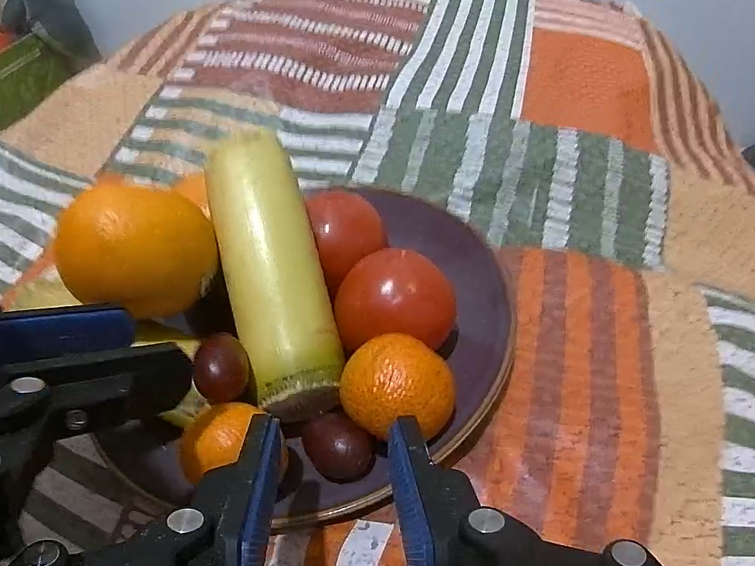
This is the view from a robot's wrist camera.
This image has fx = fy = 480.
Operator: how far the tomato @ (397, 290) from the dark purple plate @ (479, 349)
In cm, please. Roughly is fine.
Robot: Around 4 cm, point to point.
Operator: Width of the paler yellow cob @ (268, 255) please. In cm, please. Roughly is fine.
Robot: About 3 cm across.
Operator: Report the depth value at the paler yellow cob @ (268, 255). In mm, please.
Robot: About 168 mm.
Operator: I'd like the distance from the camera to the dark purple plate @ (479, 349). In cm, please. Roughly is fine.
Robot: The camera is 17 cm from the dark purple plate @ (479, 349).
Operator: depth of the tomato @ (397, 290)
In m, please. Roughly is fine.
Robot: 0.17 m.
